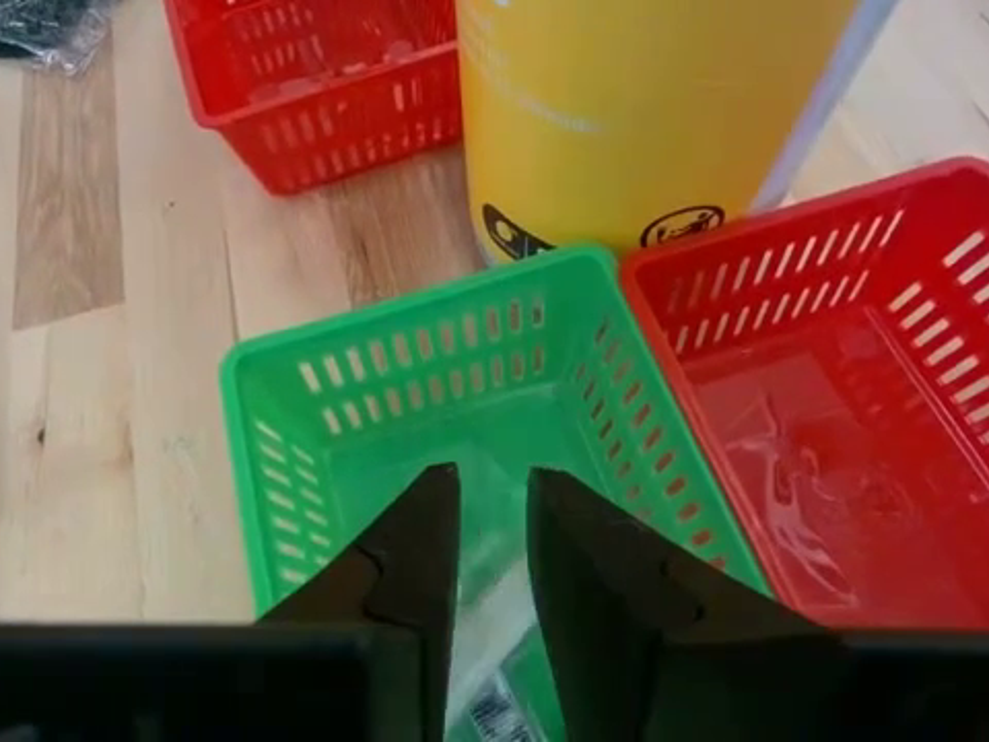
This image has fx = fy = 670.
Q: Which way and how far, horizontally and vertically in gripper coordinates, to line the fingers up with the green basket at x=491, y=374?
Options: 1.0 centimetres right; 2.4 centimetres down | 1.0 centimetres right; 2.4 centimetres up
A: 1.0 centimetres right; 2.4 centimetres down
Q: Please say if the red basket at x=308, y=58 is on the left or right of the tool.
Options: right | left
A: left
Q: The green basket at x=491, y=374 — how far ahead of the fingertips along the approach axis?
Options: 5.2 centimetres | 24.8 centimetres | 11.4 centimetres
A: 11.4 centimetres
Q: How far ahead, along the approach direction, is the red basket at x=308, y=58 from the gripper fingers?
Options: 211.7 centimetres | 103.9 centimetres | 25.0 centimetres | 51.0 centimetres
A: 25.0 centimetres
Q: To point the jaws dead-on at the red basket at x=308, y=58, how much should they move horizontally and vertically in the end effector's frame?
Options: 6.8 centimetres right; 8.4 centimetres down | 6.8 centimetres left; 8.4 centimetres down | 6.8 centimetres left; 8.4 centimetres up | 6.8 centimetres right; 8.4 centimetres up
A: 6.8 centimetres left; 8.4 centimetres up
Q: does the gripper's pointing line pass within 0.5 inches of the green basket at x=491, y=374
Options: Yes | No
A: No
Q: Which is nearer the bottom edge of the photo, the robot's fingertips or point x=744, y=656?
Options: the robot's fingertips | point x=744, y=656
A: point x=744, y=656
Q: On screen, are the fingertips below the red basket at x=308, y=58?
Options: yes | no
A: yes
